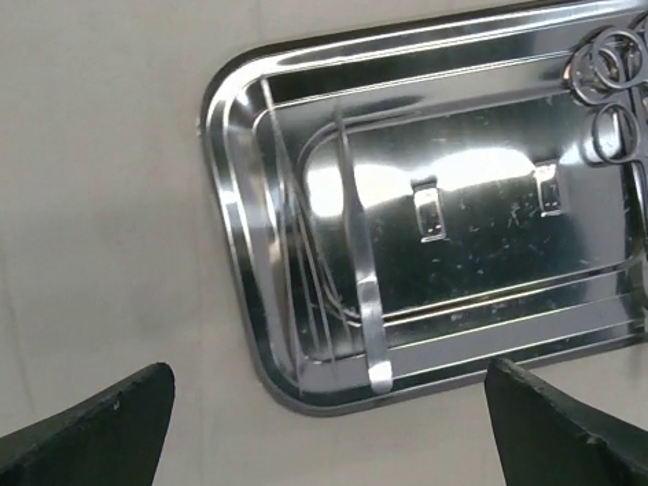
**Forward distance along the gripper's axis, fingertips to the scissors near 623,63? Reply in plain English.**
The gripper's remaining advance to be level with the scissors near 623,63 is 159 mm.

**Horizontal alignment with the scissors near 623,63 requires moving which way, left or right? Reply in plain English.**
The scissors near 623,63 lie to the gripper's right.

